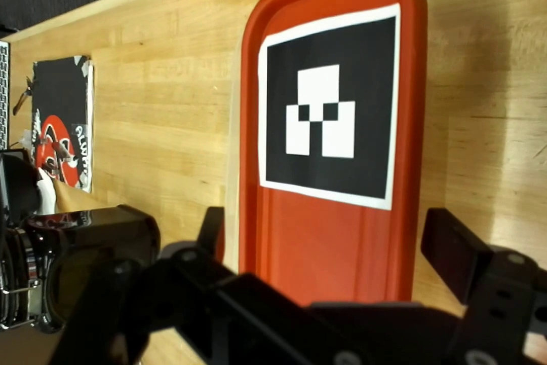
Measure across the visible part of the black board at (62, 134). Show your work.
Real size ≈ 21.4 cm
Edge pixels: (62, 59), (62, 180)
Apparent size = 180 - 59 = 121 px
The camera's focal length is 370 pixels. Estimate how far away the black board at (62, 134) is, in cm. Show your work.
Depth = focal length × real size / apparent size = 370 × 21.4 / 121 = 65.4 cm
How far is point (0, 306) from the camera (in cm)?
35.7
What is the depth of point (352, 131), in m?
0.190
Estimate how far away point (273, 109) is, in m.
0.232
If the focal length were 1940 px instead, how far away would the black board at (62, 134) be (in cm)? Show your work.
Depth = focal length × real size / apparent size = 1940 × 21.4 / 121 = 343.1 cm
